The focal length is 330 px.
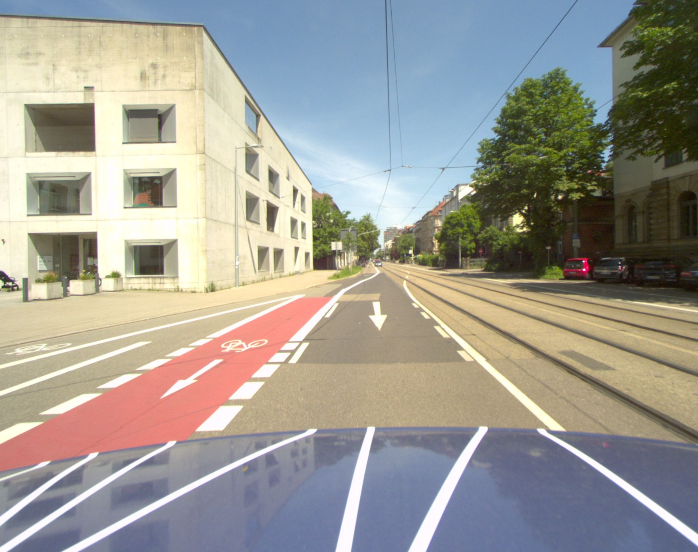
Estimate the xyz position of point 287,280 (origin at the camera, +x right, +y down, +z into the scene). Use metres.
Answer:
(-4.92, 0.32, 27.57)

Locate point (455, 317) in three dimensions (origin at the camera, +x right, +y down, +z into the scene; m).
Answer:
(3.25, 1.23, 9.89)

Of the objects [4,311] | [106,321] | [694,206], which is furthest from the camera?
[694,206]

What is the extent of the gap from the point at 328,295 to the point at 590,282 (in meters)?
17.3

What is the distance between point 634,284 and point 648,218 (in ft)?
31.4

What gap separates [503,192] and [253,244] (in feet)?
63.3

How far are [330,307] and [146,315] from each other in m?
6.16

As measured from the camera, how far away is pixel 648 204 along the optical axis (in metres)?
22.6

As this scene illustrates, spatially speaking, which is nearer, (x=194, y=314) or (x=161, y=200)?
(x=194, y=314)

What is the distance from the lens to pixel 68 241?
798 inches

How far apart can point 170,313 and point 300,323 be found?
5849mm

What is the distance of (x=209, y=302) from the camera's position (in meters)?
15.3

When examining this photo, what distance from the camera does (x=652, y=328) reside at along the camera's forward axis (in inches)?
303

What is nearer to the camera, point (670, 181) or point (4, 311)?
point (4, 311)

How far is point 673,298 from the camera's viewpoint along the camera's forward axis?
518 inches

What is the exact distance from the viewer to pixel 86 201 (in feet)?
58.5

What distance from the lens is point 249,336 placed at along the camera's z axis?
7903 mm

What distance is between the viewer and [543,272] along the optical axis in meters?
24.8

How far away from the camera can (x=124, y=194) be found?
695 inches

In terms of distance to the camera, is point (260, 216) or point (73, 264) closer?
point (73, 264)

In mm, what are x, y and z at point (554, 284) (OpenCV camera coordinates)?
(14046, 589, 21732)

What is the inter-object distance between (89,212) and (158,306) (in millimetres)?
8346

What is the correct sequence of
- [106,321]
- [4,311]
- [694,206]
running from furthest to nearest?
[694,206] > [4,311] > [106,321]
